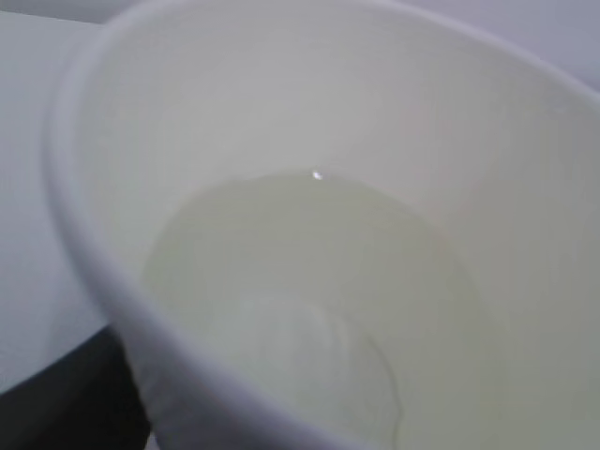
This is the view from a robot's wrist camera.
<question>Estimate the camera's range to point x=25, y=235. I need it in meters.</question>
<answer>approximately 0.172 meters</answer>
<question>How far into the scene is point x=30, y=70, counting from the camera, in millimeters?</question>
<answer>approximately 242 millimeters</answer>
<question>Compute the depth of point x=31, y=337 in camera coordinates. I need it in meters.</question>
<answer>approximately 0.147 meters</answer>
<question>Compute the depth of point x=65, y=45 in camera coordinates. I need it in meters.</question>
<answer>approximately 0.266 meters</answer>
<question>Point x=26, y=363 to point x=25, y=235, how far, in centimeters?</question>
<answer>approximately 5.2 centimeters</answer>
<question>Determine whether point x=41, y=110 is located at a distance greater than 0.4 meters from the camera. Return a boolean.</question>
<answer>false</answer>
